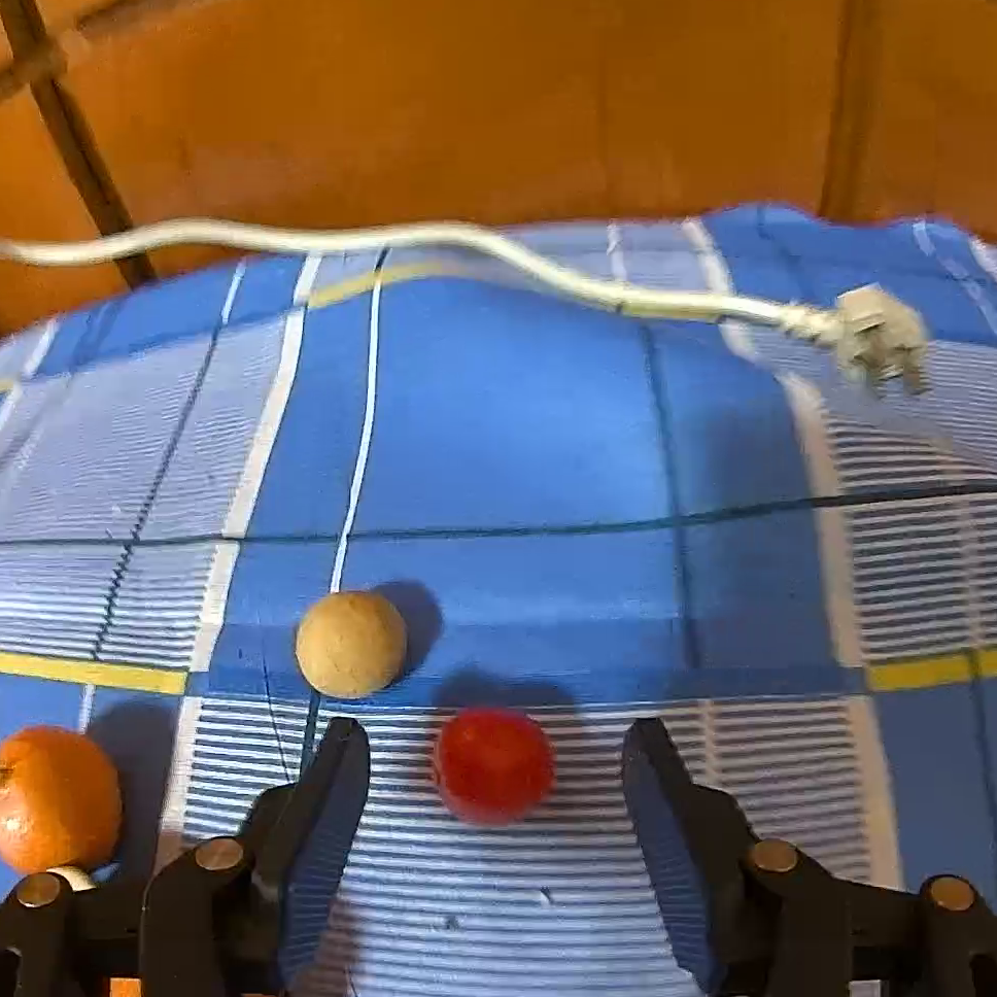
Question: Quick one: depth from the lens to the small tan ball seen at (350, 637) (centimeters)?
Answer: The camera is separated from the small tan ball seen at (350, 637) by 13.6 cm.

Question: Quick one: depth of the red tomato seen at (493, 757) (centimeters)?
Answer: The camera is separated from the red tomato seen at (493, 757) by 11.7 cm.

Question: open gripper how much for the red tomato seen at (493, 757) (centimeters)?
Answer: The true width of the red tomato seen at (493, 757) is 2.4 cm.

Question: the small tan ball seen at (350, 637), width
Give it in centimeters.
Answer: To fit around the small tan ball seen at (350, 637), the fingers should spread 2.5 cm.

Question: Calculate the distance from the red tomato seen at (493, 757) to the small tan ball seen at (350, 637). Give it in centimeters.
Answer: distance from the red tomato seen at (493, 757) to the small tan ball seen at (350, 637) is roughly 4.2 cm

